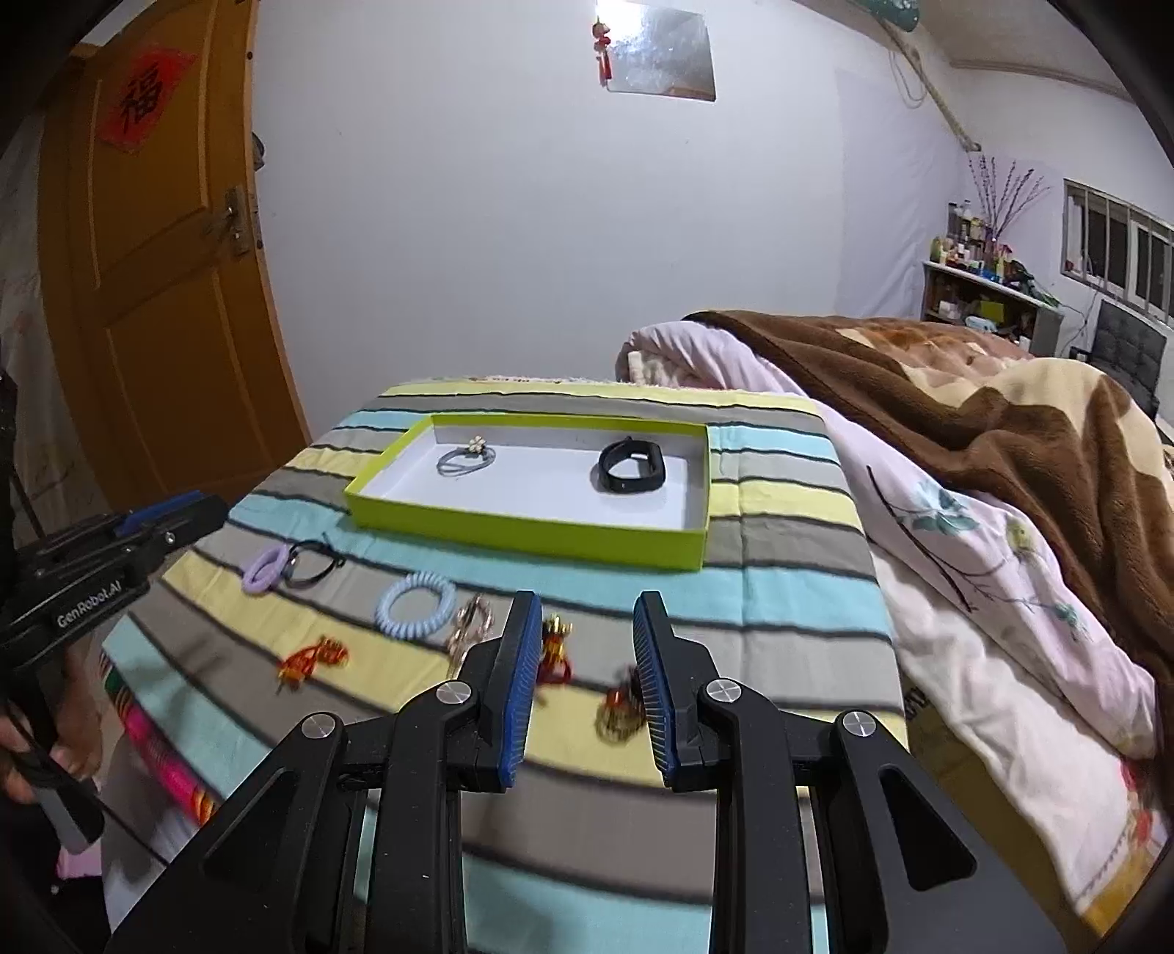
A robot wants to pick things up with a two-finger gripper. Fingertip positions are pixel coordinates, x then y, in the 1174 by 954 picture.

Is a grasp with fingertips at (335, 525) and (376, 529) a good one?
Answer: No

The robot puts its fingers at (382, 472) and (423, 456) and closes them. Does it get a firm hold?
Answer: No

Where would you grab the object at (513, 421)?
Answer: [[582, 464], [631, 470]]

